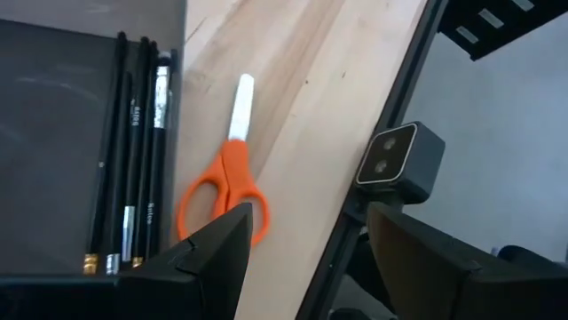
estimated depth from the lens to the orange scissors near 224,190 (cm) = 18
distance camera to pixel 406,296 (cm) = 8
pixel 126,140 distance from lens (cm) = 17
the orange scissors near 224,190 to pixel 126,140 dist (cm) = 6
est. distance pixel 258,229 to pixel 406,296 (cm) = 12
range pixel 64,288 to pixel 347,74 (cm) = 23
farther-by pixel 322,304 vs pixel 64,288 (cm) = 16
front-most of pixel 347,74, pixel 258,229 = pixel 258,229
